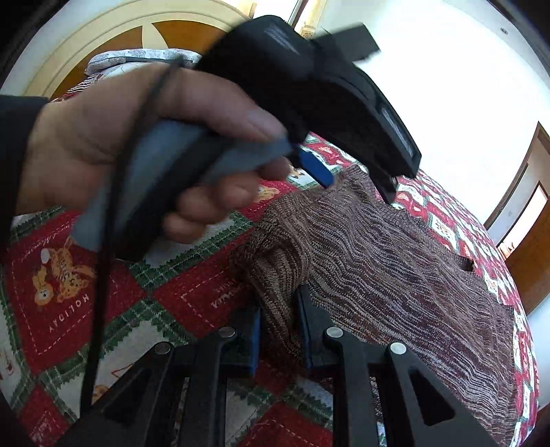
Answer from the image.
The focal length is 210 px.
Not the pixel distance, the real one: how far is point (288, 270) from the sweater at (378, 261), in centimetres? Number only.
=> 7.8
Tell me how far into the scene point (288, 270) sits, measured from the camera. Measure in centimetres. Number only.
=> 10.7
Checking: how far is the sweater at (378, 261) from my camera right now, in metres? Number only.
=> 0.143
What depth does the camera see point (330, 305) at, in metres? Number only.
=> 0.109
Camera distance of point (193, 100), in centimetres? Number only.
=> 6.0
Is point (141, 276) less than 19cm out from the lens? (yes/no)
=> yes
